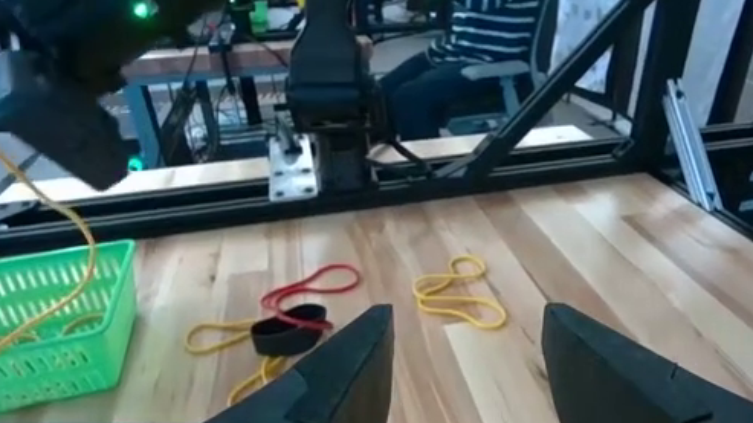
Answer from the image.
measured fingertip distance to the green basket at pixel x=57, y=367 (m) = 0.310
